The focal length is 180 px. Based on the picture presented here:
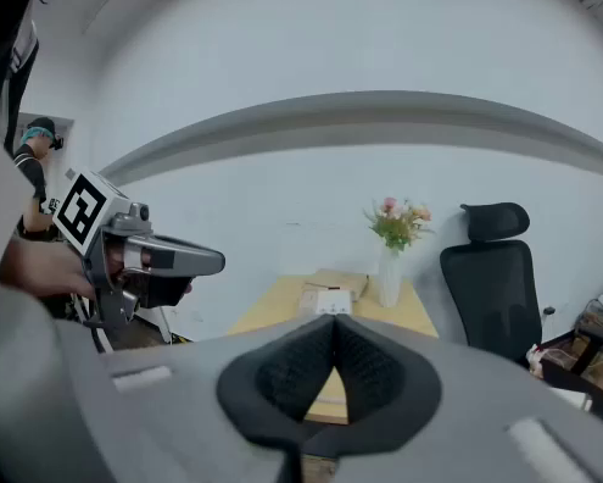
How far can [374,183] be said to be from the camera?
0.715 metres

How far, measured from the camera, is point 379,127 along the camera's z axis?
0.647m

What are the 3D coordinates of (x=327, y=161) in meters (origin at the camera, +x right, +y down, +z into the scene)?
(0.105, -0.350, 0.754)

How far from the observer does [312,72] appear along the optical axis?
0.531 metres

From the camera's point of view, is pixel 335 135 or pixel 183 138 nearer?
pixel 335 135

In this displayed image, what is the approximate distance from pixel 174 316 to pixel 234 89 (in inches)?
63.19

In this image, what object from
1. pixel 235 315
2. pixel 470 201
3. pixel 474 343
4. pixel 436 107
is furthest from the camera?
pixel 235 315

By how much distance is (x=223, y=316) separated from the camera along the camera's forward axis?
116.6 cm

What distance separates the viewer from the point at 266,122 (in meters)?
0.789

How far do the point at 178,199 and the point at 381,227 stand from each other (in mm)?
1179

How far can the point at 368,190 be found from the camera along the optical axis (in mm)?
731

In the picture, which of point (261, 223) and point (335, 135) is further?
point (261, 223)

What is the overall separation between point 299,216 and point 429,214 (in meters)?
0.559

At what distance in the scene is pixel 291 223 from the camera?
2.864 ft

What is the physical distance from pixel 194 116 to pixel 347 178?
0.785 metres

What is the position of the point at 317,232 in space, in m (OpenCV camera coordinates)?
(0.072, -0.042, 0.845)

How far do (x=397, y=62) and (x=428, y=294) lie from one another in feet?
3.353

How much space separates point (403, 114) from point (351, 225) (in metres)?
0.552

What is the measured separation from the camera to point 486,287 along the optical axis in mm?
498

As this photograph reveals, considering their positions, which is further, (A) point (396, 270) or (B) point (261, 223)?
(B) point (261, 223)

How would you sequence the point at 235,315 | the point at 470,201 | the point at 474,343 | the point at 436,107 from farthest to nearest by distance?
the point at 235,315, the point at 470,201, the point at 436,107, the point at 474,343

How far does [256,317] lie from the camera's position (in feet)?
2.034

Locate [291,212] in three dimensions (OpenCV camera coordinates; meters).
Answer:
(-0.047, -0.133, 0.860)
